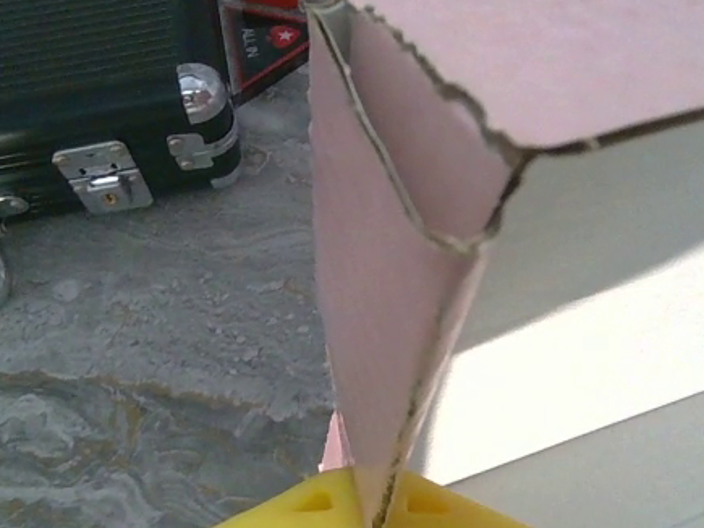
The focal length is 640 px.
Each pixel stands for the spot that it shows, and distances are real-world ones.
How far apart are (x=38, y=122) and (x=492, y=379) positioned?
0.184 m

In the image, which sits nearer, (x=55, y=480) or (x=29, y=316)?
(x=55, y=480)

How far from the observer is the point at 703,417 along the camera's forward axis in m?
0.173

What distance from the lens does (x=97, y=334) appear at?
0.252 m

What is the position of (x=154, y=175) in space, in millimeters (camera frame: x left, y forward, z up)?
(78, 252, 35)

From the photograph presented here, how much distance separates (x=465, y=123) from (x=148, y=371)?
0.724 ft

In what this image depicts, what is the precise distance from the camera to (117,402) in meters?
0.239

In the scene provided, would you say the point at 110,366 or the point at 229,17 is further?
the point at 229,17

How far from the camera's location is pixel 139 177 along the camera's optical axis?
0.249 m

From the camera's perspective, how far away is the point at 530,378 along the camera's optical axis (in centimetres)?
13.4

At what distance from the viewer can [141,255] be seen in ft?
0.881

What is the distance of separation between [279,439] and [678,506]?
0.131 meters

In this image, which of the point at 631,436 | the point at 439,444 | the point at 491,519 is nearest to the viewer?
the point at 491,519

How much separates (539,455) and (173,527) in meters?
0.129

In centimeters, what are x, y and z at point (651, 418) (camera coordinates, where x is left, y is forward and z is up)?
(-8.2, 17.2, -4.3)

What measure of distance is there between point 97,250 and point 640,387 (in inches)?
8.48

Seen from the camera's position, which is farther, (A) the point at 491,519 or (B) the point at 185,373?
(B) the point at 185,373

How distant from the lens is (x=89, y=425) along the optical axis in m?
0.235

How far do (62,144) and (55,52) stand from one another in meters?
0.035

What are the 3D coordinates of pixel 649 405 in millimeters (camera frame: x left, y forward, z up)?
(-81, 171, -39)

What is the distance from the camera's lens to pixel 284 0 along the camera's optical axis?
330mm

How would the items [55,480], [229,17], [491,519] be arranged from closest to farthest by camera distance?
[491,519], [55,480], [229,17]

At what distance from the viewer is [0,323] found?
0.837 ft
